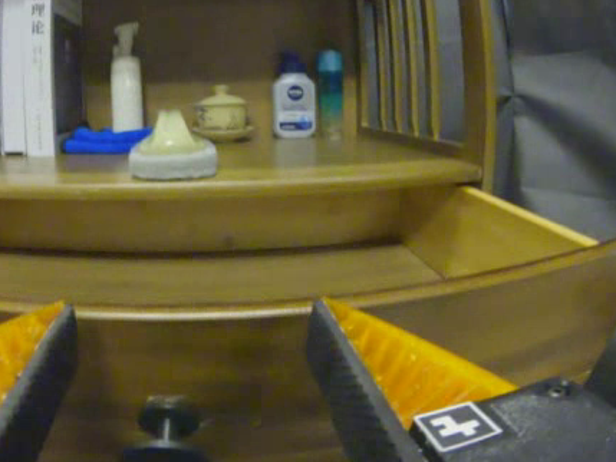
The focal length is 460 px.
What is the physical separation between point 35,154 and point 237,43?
1.152 ft

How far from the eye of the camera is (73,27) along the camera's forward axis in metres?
0.521

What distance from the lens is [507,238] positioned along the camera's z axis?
331 millimetres

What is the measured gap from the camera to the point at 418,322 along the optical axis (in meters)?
0.192

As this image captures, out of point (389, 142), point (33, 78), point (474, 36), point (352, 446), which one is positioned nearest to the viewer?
point (352, 446)

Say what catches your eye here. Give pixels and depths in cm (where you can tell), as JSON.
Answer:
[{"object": "dark round knob", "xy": [167, 436]}, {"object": "countertop", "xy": [336, 167]}, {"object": "blue cloth", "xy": [104, 139], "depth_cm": 49.9}, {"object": "small lidded cup", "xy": [220, 111], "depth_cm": 58.2}, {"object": "white pump bottle", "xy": [127, 82], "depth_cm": 57.3}]

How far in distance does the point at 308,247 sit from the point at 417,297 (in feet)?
1.115

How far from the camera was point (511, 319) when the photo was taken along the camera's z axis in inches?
8.15

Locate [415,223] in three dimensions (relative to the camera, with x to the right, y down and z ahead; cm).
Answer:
(11.7, -0.5, 49.4)

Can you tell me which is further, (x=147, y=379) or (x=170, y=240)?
(x=170, y=240)

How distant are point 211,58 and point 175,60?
0.054 metres

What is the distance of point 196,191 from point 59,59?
1.053 ft

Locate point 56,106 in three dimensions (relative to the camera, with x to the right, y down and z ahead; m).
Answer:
(-0.295, -0.160, 0.469)

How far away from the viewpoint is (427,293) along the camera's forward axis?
0.623ft

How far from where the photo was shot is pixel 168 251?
489 mm

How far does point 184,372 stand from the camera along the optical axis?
175 mm

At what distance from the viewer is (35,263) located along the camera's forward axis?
43.2 centimetres

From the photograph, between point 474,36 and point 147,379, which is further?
point 474,36
